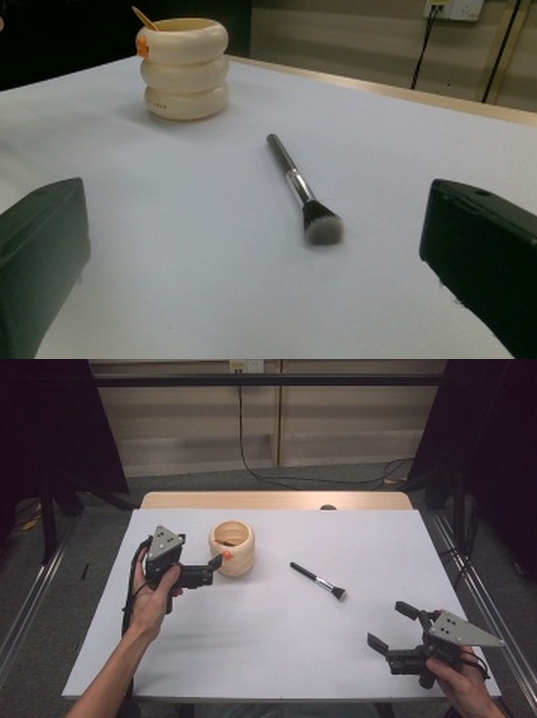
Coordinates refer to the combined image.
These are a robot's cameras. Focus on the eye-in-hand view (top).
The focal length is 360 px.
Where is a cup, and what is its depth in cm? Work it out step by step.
Position in the image: (183, 68)
Endpoints: (141, 67), (227, 67)
Span in pixels = 227 − 141 = 86 px
Actual span ≈ 9.6 cm
Distance = focal length × actual span ÷ span in pixels = 360 × 9.6 ÷ 86 = 40.2 cm
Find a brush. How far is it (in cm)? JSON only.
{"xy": [298, 187], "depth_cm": 27.6}
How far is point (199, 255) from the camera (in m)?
0.234
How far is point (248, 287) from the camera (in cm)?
21.0
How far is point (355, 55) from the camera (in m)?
1.511
